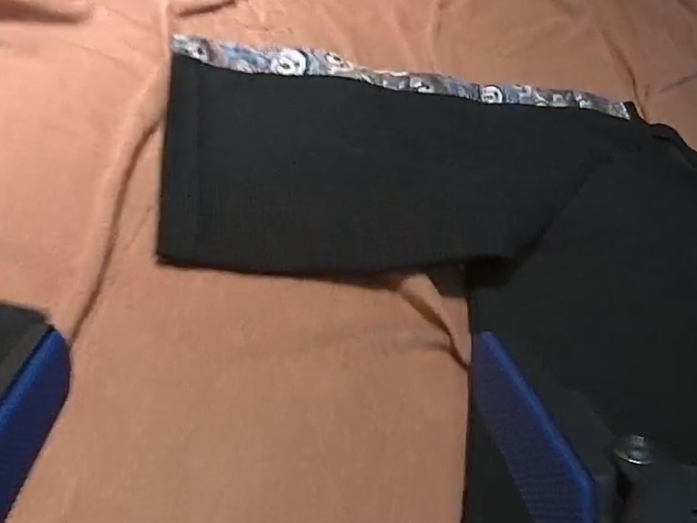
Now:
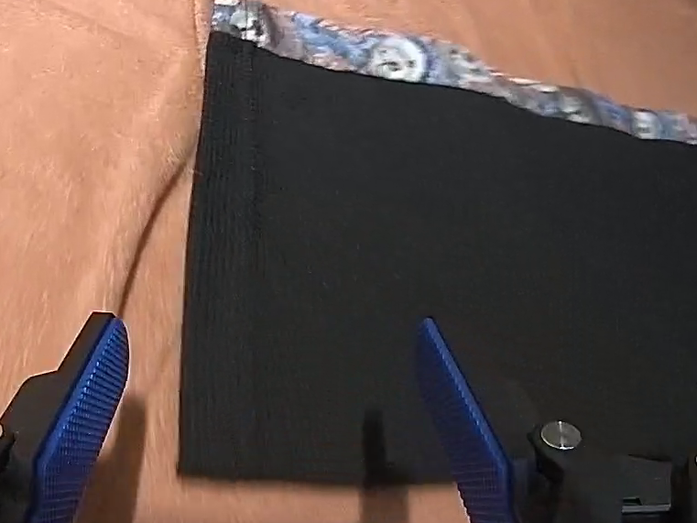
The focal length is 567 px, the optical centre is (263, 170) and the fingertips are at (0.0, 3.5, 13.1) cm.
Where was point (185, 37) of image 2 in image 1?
[157, 59]
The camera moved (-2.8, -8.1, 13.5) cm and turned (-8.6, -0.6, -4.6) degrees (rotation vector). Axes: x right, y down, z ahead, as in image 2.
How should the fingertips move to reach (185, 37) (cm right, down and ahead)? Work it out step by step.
Same point in image 1: (157, 59)
Lens distortion: small
Corrected for the turn = (157, 59) rotated by (8.6, 0.6, 4.6) degrees = (172, -41)
Shift in y = -41 - 37 = -78 px
Pixels from centre = -41 - 170 = -211 px
Depth = (focal length × move down - pixels from centre × move ahead) / shift = (567 × (-8.1) - (-211) × 13.5) / (-78) = (-4592.7 - (-2848.5)) / (-78) = -1744.2 / (-78) = 22.4 cm
Right of the camera ≈ -3.2 cm
Down from the camera ≈ -5.4 cm
Offset = (right, down, depth) - fingertips = (-3.2, -5.4, 22.4) - (0.0, 3.5, 13.1) = (-3.2, -8.9, 9.3) cm
If I closed now, would that point be between the fingertips? no
